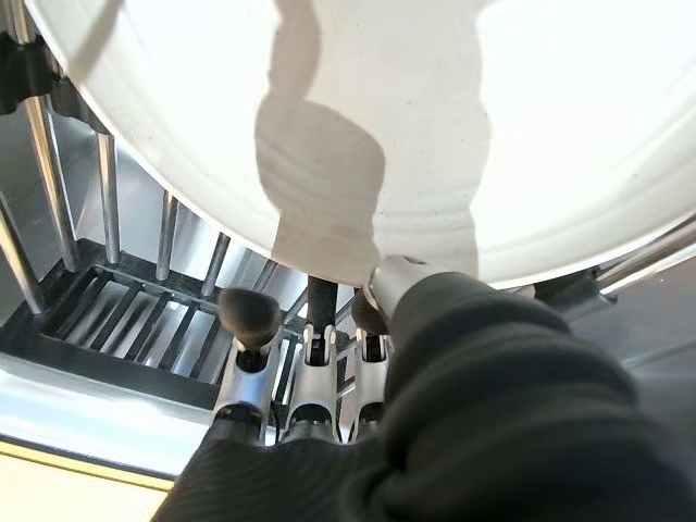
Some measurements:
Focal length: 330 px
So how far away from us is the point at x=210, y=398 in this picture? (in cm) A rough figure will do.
20

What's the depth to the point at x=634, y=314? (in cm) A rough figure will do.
38

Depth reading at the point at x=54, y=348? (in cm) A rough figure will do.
17

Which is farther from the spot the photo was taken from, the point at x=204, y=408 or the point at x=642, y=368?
point at x=642, y=368

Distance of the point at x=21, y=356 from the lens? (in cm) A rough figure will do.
17

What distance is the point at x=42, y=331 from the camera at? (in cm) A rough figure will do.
17

